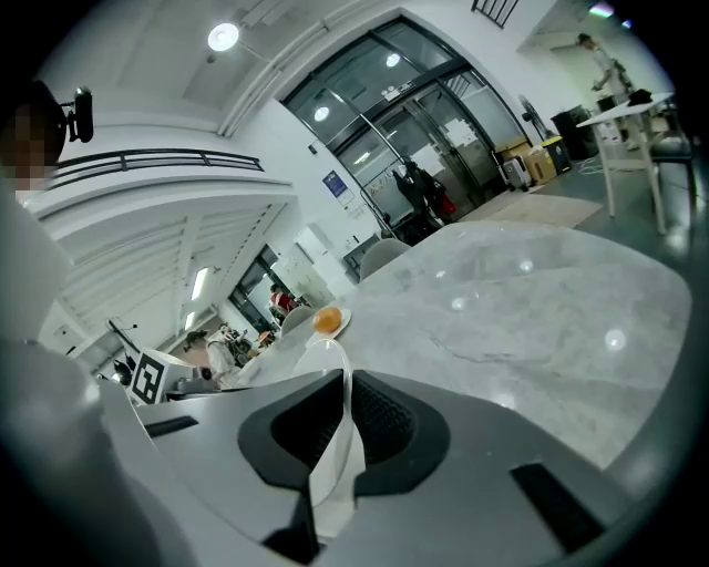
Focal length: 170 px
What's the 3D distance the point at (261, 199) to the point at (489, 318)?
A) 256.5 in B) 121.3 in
B
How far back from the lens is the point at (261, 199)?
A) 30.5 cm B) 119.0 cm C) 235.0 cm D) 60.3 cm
C
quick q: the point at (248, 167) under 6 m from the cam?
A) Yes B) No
A
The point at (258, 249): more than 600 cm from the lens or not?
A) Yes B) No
B
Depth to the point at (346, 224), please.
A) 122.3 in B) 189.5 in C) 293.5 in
A
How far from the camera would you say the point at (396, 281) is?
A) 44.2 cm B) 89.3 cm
A
